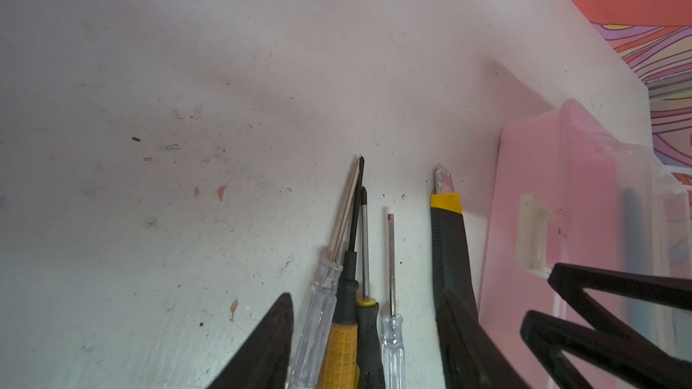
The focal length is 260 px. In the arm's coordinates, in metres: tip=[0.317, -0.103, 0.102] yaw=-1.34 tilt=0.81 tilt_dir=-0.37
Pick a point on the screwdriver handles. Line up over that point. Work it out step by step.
Screwdriver handles: at (343, 345)
Going straight down, the gripper lands at: (288, 264)
Error right in the image ≈ 0.031 m
Error up in the image ≈ -0.045 m
Image right, in the arm's axes = (cos(yaw), sin(yaw)) = (cos(-1.34), sin(-1.34)) = (0.229, -0.973)
Image up, in the arm's axes = (-sin(yaw), cos(yaw)) = (0.973, 0.229)
Move = error right × image right + error up × image up = 0.031 × (0.229, -0.973) + (-0.045) × (0.973, 0.229) = (-0.037, -0.040) m
Target = tip + move = (0.317, -0.103) + (-0.037, -0.040) = (0.280, -0.143) m
Distance to move = √((-0.037)² + (-0.040)²) = 0.054 m
Lined up before moving (within 0.02 m)? 0.054 ≥ 0.02, so no
